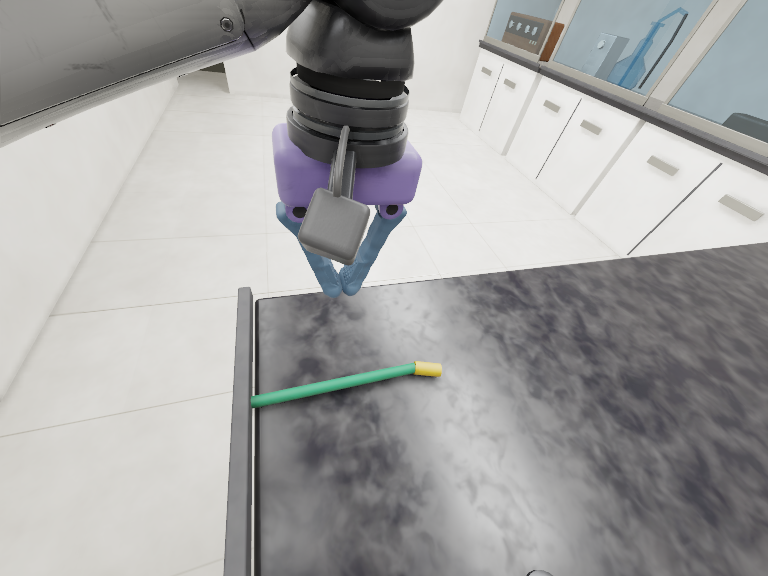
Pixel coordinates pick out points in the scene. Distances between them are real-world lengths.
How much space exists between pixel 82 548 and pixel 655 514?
1.583 meters

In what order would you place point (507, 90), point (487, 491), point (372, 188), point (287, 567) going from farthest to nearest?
point (507, 90)
point (487, 491)
point (287, 567)
point (372, 188)

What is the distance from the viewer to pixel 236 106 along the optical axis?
12.201 feet

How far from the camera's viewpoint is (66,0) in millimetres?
80

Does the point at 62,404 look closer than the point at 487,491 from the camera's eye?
No

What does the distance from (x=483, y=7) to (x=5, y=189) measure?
17.978 ft

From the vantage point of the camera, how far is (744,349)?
2.029 feet

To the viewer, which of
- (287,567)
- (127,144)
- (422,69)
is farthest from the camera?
(422,69)

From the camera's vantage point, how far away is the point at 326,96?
0.429 ft

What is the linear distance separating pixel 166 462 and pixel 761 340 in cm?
188.0

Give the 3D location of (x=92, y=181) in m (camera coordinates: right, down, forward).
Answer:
(-1.959, -0.716, 1.917)

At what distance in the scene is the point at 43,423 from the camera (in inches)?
45.66

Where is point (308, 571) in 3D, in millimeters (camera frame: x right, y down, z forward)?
(-78, 293, 295)

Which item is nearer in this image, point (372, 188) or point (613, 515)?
point (372, 188)

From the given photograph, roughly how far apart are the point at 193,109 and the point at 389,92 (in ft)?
14.872

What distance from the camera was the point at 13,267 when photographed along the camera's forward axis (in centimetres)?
130.7

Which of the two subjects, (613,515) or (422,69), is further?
(422,69)

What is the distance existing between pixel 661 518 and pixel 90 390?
1895 millimetres

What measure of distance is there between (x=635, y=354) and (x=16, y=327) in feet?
7.462

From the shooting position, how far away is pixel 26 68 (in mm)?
85

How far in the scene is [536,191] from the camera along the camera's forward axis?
11.038ft

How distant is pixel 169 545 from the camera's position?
38.74 inches

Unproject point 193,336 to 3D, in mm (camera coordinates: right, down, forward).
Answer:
(-1006, 256, 1508)
